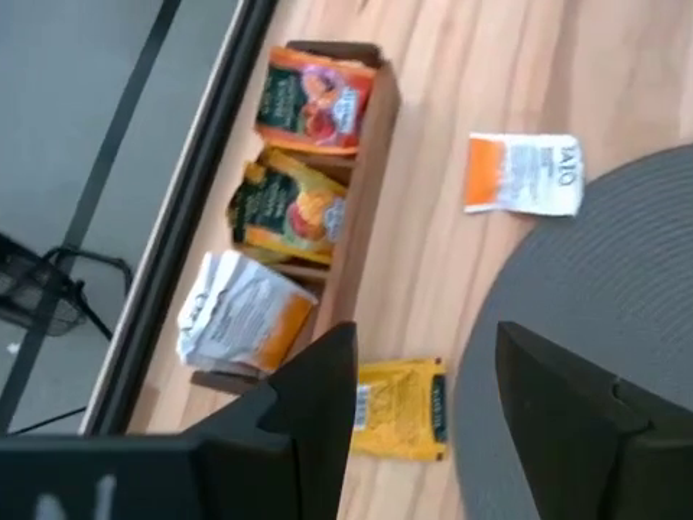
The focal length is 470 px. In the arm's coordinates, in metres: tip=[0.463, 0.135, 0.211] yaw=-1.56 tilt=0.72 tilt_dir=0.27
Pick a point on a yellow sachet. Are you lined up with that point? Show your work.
Yellow sachet: pixel (400, 409)
Going straight down, the gripper lands at: (474, 399)
Error right in the image ≈ -0.047 m
Error up in the image ≈ -0.006 m
Image right, in the arm's axes = (cos(yaw), sin(yaw)) = (cos(-1.56), sin(-1.56)) = (0.011, -1.000)
Image up, in the arm's axes = (-sin(yaw), cos(yaw)) = (1.000, 0.011)
Move = error right × image right + error up × image up = -0.047 × (0.011, -1.000) + (-0.006) × (1.000, 0.011) = (-0.007, 0.047) m
New position = tip + move = (0.463, 0.135) + (-0.007, 0.047) = (0.456, 0.182) m
Length of the move = √((-0.007)² + 0.047²) = 0.048 m
Lined up (within 0.02 m)? 0.048 ≥ 0.02, so no
